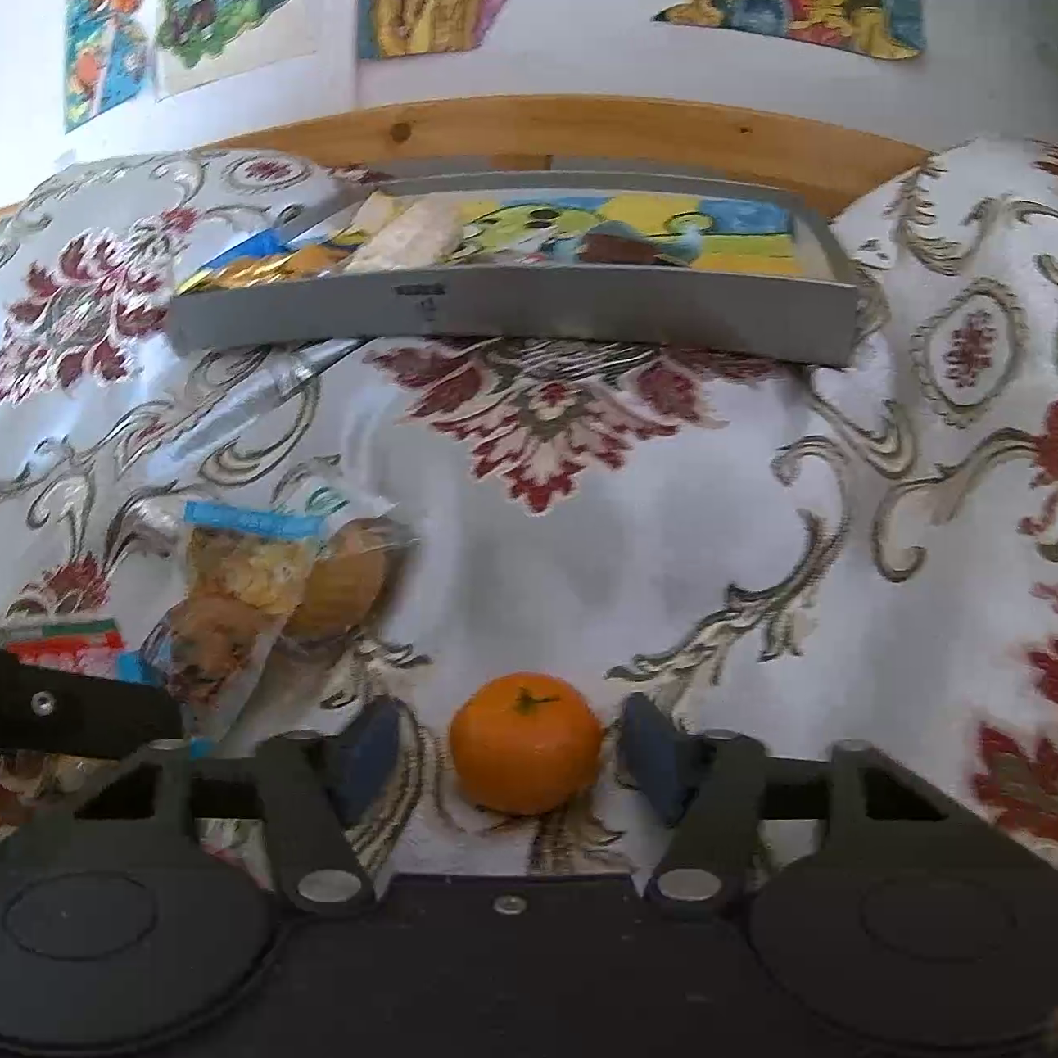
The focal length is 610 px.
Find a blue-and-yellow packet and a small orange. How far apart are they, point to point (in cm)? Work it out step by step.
Blue-and-yellow packet: at (250, 587), depth ≈ 17.8 cm
Small orange: at (524, 743), depth ≈ 13.5 cm
Difference in the image plane ≈ 9.0 cm
Depth difference = 17.8 − 13.5 = 4.3 cm
Distance = √(difference in the image plane² + depth difference²) = √(9.0² + 4.3²) = 10.0 cm
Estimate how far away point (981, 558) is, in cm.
12.9
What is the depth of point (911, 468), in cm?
18.3
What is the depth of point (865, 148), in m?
0.316
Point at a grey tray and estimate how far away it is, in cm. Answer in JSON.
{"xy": [504, 305], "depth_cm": 23.8}
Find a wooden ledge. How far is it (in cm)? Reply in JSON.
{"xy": [585, 128], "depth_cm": 38.3}
